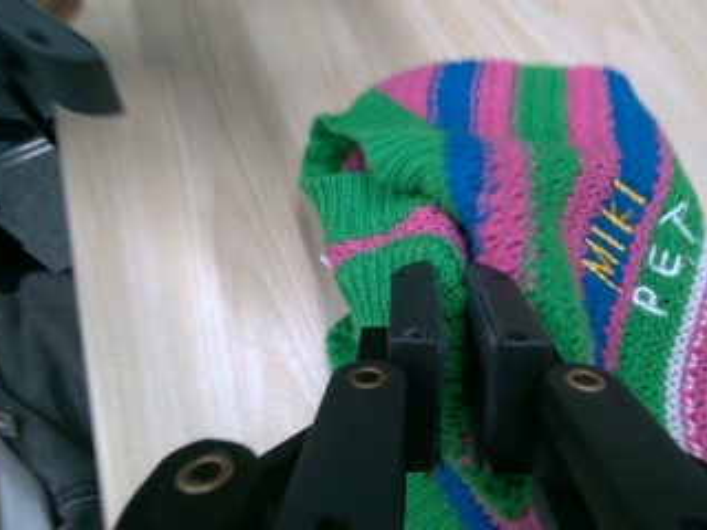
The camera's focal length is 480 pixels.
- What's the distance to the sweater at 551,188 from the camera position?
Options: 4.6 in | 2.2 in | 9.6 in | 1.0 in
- 4.6 in
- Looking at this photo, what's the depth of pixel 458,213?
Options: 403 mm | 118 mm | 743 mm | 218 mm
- 118 mm
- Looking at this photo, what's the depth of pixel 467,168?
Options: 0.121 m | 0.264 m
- 0.121 m
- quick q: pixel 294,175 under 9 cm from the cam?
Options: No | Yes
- No
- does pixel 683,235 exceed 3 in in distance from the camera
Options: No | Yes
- Yes
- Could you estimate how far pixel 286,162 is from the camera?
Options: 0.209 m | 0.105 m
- 0.209 m
